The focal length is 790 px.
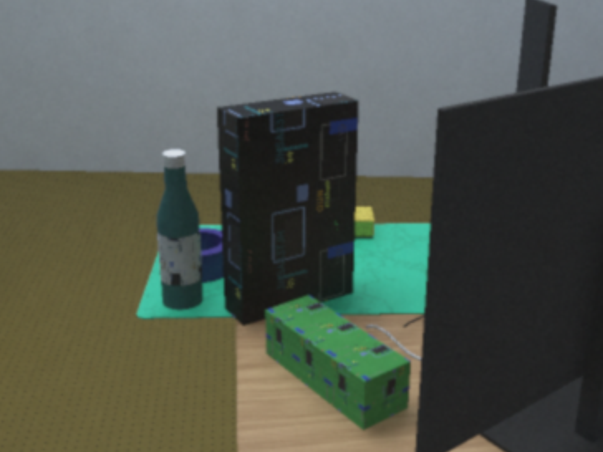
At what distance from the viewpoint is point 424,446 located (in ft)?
2.366

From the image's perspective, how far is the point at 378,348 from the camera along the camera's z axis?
94.9 centimetres

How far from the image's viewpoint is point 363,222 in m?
1.389

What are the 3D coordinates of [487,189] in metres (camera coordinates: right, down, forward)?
(0.158, -0.031, 0.657)

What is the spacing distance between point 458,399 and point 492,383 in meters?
0.049

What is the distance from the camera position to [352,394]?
0.914m

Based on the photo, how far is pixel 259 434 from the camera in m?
0.910

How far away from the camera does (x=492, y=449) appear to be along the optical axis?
87.8cm

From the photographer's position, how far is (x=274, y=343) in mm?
1039

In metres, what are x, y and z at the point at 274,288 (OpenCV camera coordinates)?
(-0.038, 0.090, 1.132)

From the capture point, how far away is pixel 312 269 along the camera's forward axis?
115.6cm

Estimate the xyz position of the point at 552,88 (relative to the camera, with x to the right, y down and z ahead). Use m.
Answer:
(0.217, -0.119, 0.667)

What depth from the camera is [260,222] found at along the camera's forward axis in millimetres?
1082

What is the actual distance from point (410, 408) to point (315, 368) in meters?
0.124
